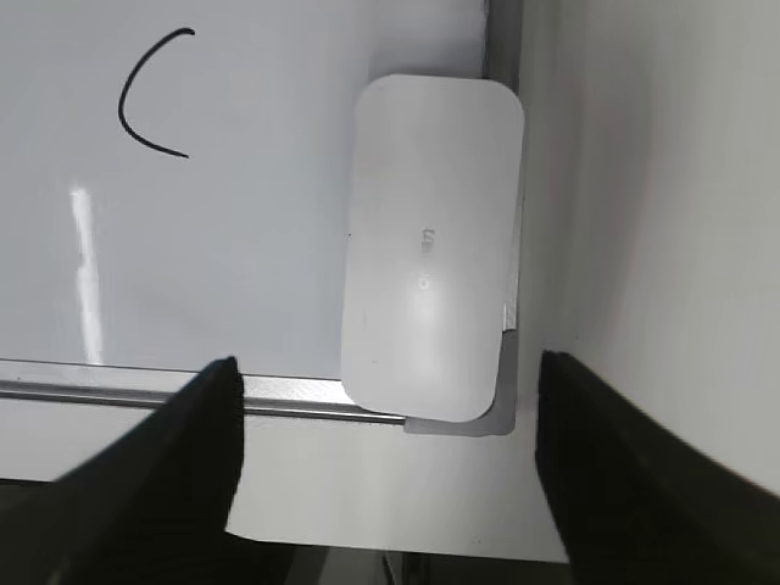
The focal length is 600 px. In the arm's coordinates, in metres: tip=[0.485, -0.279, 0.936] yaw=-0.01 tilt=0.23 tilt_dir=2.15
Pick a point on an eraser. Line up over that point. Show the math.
Eraser: pixel (429, 244)
Going straight down, the gripper lands at: (419, 265)
Offset right in the image ≈ 0.004 m
Offset up in the image ≈ 0.008 m
Image right, in the arm's axes = (cos(yaw), sin(yaw)) = (cos(-0.01), sin(-0.01)) = (1.000, -0.010)
Image up, in the arm's axes = (-sin(yaw), cos(yaw)) = (0.010, 1.000)
Move = offset right × image right + offset up × image up = 0.004 × (1.000, -0.010) + 0.008 × (0.010, 1.000) = (0.004, 0.008) m
Goal = tip + move = (0.485, -0.279) + (0.004, 0.008) = (0.489, -0.271) m
Distance to move = √(0.004² + 0.008²) = 0.009 m
Lined up before the move (within 0.02 m)? 0.009 < 0.02, so yes
